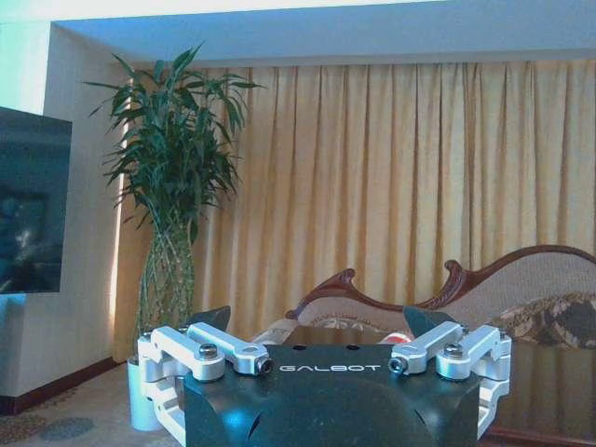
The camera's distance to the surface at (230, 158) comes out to 2.7 m.
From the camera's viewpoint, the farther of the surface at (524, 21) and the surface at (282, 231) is the surface at (282, 231).
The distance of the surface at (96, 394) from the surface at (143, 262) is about 0.9 m.
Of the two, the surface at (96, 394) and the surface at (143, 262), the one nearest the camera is the surface at (96, 394).
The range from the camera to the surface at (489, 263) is 2.4 m.
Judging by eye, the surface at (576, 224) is 2.4 m from the camera.
